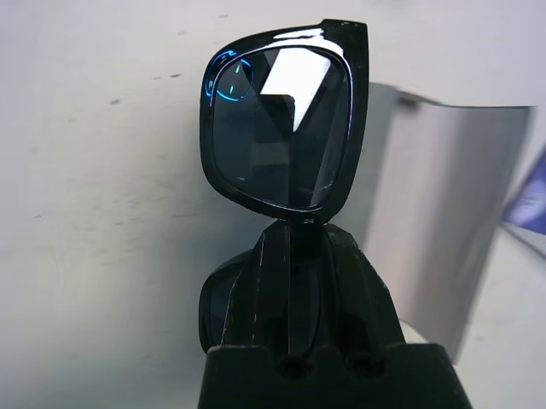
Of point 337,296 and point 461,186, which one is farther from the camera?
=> point 461,186
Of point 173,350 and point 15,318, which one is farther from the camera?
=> point 173,350
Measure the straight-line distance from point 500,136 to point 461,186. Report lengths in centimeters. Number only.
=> 3.4
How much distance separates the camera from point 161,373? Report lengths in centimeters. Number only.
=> 19.4
